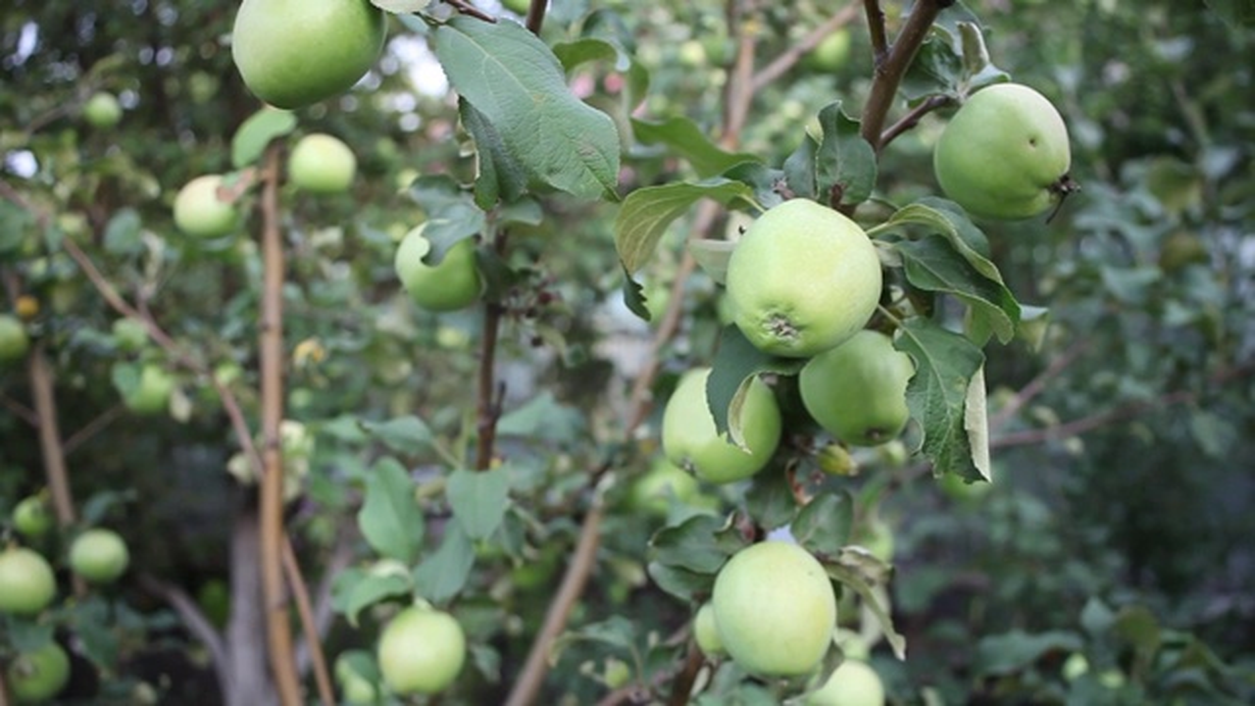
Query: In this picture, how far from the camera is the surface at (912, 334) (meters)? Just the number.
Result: 0.658
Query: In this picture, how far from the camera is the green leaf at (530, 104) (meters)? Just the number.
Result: 0.614
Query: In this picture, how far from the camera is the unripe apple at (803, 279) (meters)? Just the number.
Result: 0.609
